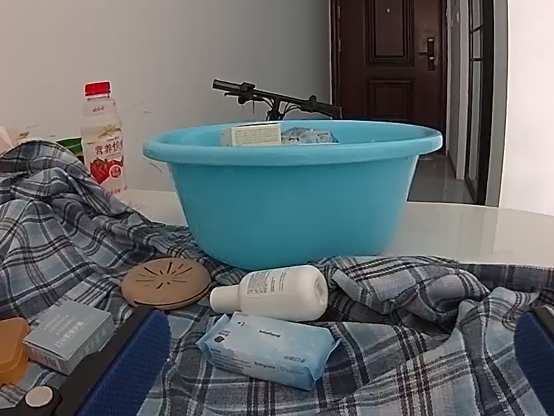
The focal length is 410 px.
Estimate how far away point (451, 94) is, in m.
3.842
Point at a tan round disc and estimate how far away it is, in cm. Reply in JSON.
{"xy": [168, 283], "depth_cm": 32.6}
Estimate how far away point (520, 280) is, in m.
0.282
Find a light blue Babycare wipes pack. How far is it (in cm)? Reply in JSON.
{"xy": [253, 346], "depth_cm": 23.9}
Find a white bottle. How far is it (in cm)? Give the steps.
Location: (291, 292)
Opposite edges: (267, 269), (270, 317)
Apparent size = sqrt((270 - 267)^2 + (317 - 269)^2) = 48 px
Physical size ≈ 3.3 cm
Depth = focal length * physical size / apparent size = 410 * 3.3 / 48 = 28.2 cm
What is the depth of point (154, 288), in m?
0.312
